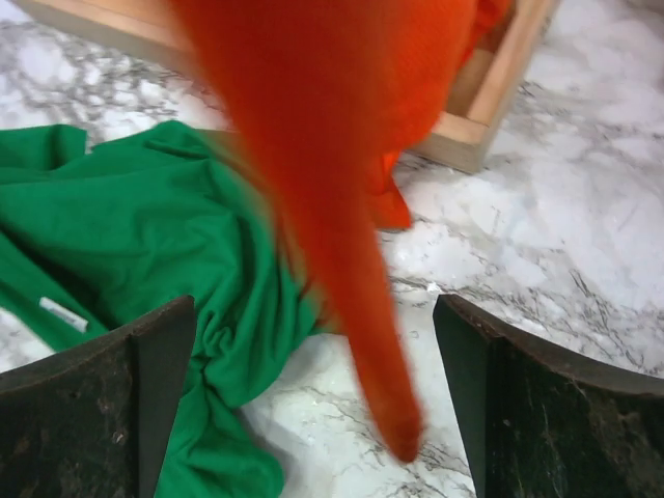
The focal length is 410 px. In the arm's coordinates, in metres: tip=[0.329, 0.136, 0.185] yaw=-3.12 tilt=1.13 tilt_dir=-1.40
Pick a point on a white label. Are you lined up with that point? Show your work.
White label: at (49, 305)
Spot straight below the gripper: (392, 322)
Error right in the picture ~ -0.213 m
Error up in the picture ~ 0.012 m
Picture right, in the arm's axes = (cos(yaw), sin(yaw)) = (cos(-3.12), sin(-3.12)) = (-1.000, -0.022)
Picture up, in the arm's axes = (-sin(yaw), cos(yaw)) = (0.022, -1.000)
Move = error right * picture right + error up * picture up = -0.213 * (-1.000, -0.022) + 0.012 * (0.022, -1.000) = (0.213, -0.007) m
New position = tip + move = (0.329, 0.136) + (0.213, -0.007) = (0.542, 0.129) m
Length of the move = sqrt(0.213**2 + (-0.007)**2) = 0.213 m
Lined up (within 0.02 m)? 0.213 >= 0.02, so no
